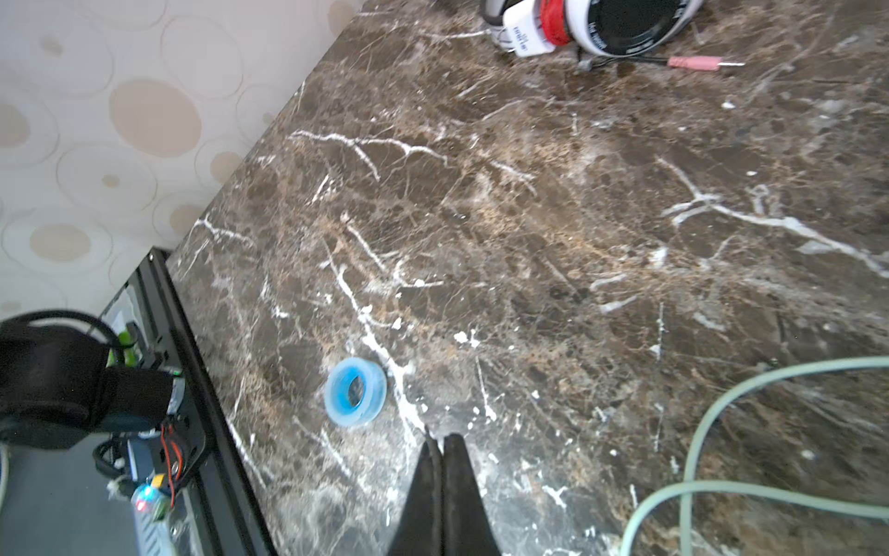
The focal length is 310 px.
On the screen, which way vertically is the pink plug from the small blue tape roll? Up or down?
up
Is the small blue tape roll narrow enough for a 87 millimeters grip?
yes
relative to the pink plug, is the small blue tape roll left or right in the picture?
left
